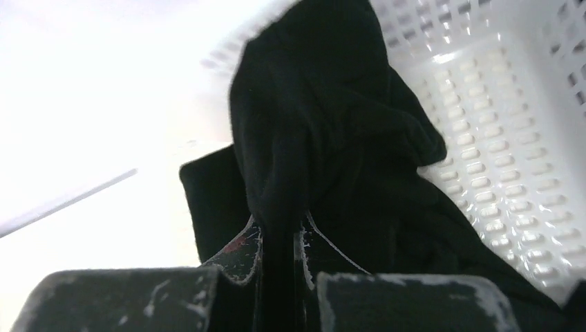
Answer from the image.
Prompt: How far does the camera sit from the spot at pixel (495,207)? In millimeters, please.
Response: I'd say 185 mm.

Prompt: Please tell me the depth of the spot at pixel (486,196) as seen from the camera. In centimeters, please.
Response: Looks like 18.7 cm.

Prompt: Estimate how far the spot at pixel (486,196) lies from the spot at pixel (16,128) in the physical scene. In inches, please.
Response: It comes to 13.7 in.

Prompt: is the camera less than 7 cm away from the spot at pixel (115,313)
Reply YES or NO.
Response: YES

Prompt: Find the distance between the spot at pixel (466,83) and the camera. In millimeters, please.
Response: 196 mm, roughly.

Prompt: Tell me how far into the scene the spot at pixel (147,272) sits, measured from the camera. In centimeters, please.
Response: I'd say 3.4 cm.

